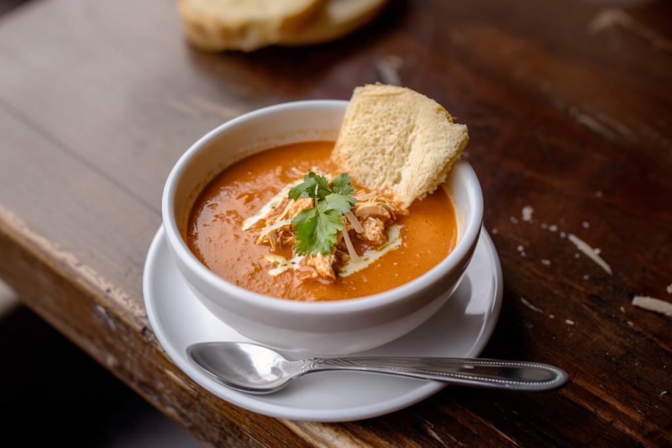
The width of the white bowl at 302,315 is 12.3 centimetres.
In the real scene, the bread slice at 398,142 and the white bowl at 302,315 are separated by 12.1 centimetres, point to point.
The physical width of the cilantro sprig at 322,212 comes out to 2.6 centimetres.
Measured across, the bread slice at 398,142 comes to 5.2 centimetres.
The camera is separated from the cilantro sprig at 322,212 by 35.4 centimetres.
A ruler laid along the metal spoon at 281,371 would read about 15.9 centimetres.
